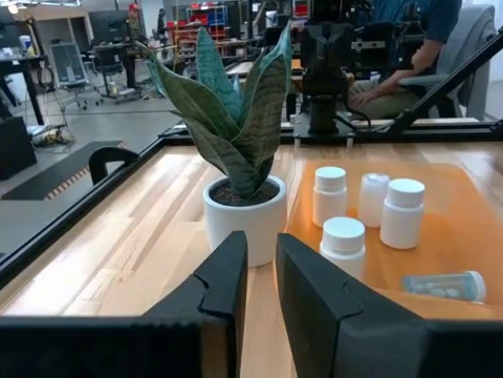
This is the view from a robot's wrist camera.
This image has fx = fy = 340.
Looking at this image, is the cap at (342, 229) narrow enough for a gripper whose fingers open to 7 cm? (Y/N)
Y.
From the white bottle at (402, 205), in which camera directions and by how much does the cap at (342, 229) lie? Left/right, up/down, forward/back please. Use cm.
8.2 cm left, 1.9 cm down, 5.7 cm back.
